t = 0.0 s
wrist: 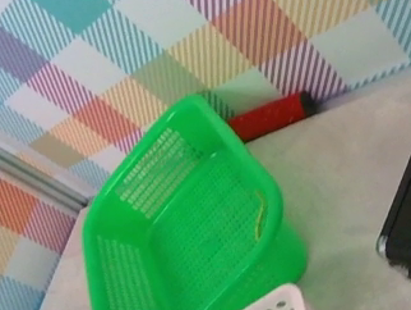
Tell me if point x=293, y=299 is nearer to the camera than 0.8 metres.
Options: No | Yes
Yes
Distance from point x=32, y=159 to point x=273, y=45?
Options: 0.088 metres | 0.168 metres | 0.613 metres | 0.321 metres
0.613 metres
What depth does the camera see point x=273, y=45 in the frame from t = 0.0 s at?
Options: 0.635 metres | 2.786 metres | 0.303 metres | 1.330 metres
0.635 metres
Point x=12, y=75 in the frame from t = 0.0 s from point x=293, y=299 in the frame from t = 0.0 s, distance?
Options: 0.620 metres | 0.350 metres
0.620 metres
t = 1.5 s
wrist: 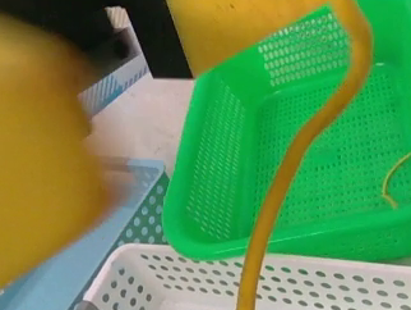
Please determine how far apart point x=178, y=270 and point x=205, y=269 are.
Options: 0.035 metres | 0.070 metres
0.035 metres
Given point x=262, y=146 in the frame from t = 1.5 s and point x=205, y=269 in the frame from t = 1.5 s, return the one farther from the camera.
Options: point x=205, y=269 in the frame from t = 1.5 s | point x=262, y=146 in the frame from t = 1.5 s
point x=262, y=146 in the frame from t = 1.5 s
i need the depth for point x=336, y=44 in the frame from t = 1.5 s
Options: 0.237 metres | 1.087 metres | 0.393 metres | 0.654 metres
0.654 metres
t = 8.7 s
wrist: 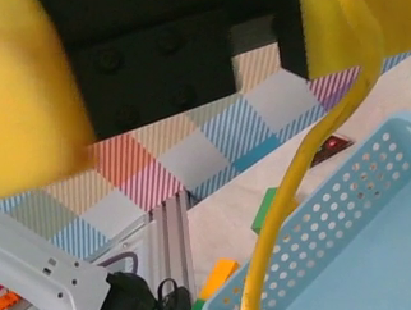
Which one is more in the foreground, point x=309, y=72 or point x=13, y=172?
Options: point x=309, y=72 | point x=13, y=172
point x=13, y=172
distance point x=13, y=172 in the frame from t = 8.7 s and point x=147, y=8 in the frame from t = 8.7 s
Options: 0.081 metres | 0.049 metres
0.081 metres
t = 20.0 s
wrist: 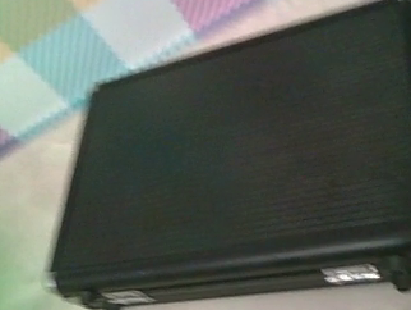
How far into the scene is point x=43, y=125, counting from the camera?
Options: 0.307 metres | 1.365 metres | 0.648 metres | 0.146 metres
0.648 metres
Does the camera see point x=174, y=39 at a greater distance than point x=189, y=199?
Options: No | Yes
Yes
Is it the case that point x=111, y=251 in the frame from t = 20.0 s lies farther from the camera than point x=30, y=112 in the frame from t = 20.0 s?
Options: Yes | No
No
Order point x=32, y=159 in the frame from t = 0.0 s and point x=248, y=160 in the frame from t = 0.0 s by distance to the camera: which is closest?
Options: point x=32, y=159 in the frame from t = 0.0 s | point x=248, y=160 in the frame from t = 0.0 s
point x=248, y=160 in the frame from t = 0.0 s
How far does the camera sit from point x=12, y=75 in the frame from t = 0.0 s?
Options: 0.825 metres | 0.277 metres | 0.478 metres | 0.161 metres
0.825 metres
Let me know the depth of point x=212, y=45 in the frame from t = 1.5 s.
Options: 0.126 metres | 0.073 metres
0.126 metres
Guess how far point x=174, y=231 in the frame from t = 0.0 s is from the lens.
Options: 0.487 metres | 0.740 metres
0.740 metres
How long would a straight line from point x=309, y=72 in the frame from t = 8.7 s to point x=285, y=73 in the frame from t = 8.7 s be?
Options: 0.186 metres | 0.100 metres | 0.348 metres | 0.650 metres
0.650 metres
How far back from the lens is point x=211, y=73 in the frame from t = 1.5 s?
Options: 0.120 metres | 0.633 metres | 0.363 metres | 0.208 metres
0.633 metres
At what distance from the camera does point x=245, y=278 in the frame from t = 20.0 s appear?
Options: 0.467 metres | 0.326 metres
0.326 metres
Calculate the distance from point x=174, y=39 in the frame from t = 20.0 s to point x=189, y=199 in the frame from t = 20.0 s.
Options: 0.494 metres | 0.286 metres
0.286 metres
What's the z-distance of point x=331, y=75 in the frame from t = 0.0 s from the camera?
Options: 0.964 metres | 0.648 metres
0.648 metres
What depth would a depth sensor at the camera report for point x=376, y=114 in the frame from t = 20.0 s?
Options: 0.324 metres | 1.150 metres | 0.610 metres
0.324 metres
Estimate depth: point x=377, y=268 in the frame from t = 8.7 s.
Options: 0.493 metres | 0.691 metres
0.493 metres
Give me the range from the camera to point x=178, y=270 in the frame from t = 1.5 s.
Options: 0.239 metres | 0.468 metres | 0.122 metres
0.468 metres
